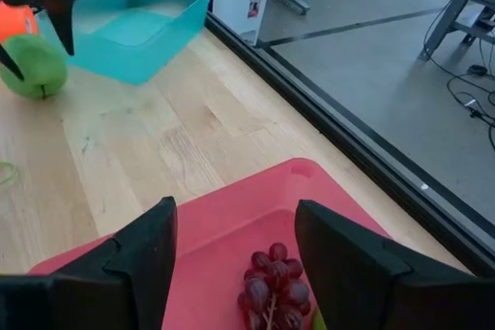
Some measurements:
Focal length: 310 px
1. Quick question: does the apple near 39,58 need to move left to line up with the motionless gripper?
no
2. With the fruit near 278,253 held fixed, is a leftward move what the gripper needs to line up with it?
no
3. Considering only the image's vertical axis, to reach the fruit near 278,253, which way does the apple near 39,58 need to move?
down
